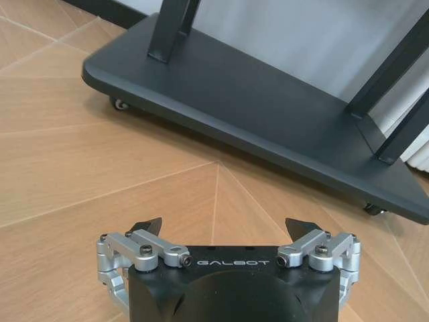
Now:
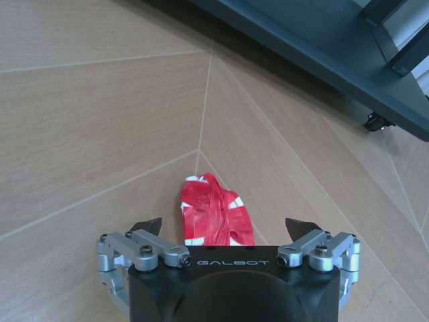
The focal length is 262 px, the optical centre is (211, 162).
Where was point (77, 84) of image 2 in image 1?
[113, 208]
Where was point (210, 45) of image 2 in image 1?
[217, 156]
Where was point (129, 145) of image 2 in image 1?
hidden
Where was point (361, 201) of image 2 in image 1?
[369, 291]
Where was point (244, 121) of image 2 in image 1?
[249, 222]
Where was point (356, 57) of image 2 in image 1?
[343, 154]
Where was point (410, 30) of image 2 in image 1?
[392, 120]
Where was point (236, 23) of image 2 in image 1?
[236, 143]
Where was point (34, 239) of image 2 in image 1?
out of view
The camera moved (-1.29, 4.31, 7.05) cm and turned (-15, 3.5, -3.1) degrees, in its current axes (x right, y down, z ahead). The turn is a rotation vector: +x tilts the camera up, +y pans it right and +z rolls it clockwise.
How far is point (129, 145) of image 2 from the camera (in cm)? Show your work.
In image 1: hidden, so can't triangulate
Depth ≈ 25.4 cm
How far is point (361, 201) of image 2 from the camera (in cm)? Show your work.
In image 1: (369, 291)
Lens distortion: small
Corrected for the turn = (369, 291) rotated by (15, -3.5, 3.1) degrees = (331, 218)
Parallax in x = 331 - 361 = -30 px
Pixels from centre = 331 - 211 = 120 px
Depth = (focal length * move right - pixels from centre * move ahead) / parallax = (262 * (-1.29) - 120 * 7.05) / (-30) = (-337.98 - 846) / (-30) = -1183.98 / (-30) = 39.5 cm
